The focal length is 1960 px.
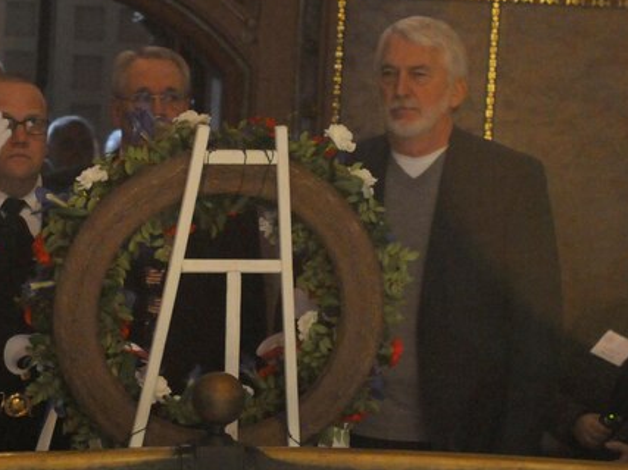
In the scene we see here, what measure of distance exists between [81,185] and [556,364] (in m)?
2.40

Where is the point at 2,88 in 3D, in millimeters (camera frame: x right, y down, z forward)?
(-948, -445, 5917)

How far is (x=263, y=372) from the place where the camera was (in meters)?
5.18

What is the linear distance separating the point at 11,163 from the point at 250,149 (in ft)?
3.43

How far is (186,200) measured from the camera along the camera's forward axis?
196 inches

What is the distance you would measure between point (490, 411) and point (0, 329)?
159 centimetres

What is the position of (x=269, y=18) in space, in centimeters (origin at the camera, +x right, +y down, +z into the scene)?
(-17, -83, 754)

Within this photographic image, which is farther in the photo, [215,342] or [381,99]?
[381,99]

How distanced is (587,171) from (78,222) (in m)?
3.11

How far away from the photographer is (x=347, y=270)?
512cm

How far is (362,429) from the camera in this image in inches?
240

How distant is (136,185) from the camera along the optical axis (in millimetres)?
5033

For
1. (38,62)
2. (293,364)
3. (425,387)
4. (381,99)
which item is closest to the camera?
(293,364)

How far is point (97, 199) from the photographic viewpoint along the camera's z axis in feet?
16.6

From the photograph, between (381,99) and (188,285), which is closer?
(188,285)

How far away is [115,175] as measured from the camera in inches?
200

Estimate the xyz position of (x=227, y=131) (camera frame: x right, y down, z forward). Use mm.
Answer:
(-226, -270, 5112)

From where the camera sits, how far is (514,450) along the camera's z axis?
5867 millimetres

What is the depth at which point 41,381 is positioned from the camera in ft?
16.5

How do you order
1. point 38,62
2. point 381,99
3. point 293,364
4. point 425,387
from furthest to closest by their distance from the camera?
point 38,62 > point 381,99 > point 425,387 > point 293,364

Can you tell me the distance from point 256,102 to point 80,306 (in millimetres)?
2652

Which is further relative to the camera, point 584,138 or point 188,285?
point 584,138

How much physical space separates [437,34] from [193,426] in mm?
1796
